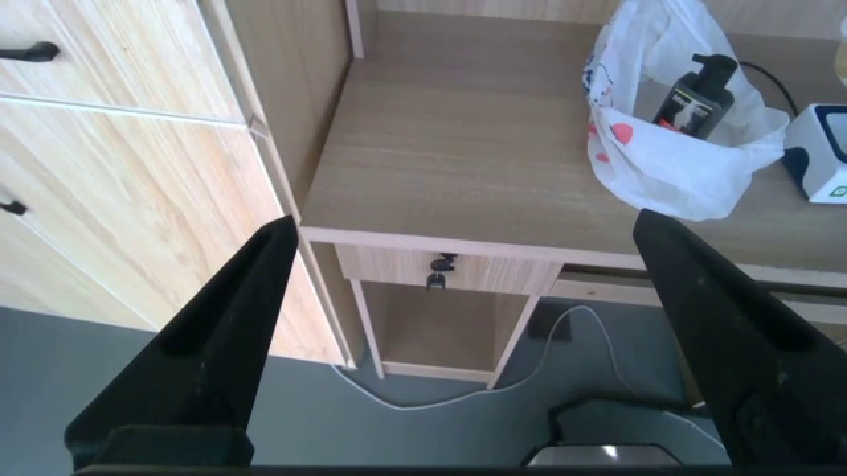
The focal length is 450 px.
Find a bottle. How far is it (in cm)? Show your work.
Pixel: (698, 101)
Opposite edges: (678, 80), (725, 112)
Size in pixels = √((725 - 678)² + (112 - 80)²) = 57 px
Real size ≈ 6.0 cm
Depth = focal length · real size / size in pixels = 450 · 6.0 / 57 = 47.4 cm
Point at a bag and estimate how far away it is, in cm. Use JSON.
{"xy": [675, 173], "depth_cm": 45.9}
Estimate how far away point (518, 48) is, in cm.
68.2
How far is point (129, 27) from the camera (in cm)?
35.1
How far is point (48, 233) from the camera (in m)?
0.678
